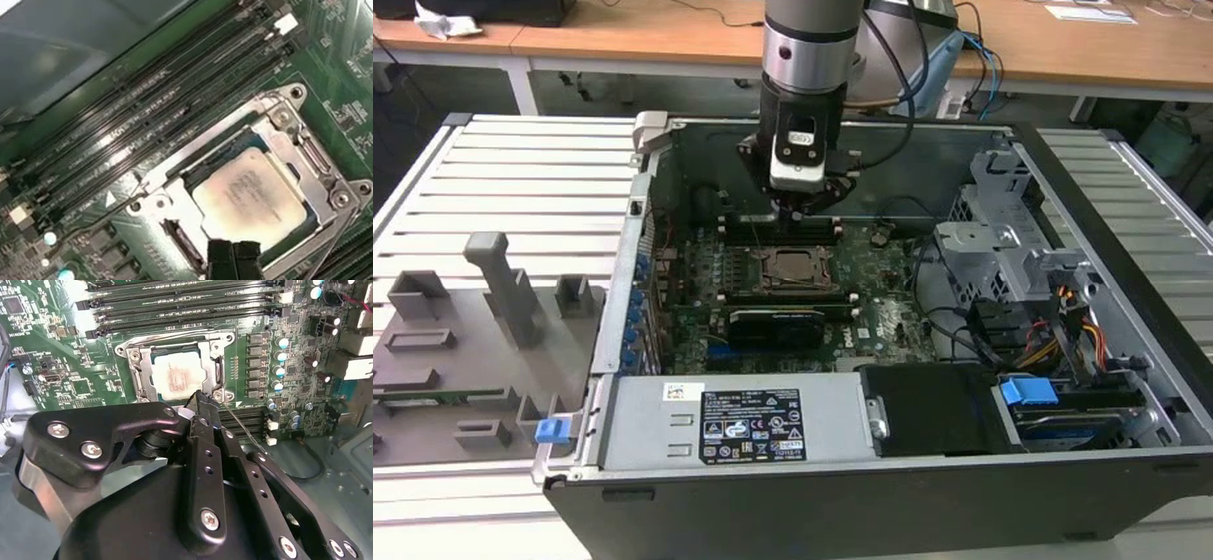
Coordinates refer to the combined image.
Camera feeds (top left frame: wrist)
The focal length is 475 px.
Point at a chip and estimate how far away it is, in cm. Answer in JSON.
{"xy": [249, 194], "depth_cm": 21.6}
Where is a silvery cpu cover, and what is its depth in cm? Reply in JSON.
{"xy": [304, 137], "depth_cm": 21.8}
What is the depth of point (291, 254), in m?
0.221
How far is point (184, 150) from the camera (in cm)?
22.5
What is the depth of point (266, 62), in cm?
22.0
